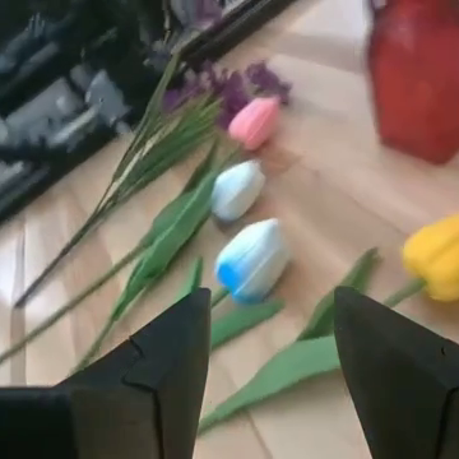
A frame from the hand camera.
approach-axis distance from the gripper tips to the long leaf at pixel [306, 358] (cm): 5.8
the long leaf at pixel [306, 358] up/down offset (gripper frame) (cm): down: 6.4
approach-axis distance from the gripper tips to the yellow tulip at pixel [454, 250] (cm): 6.2
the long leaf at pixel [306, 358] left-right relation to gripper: right
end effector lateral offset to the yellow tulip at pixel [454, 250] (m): right: 0.081
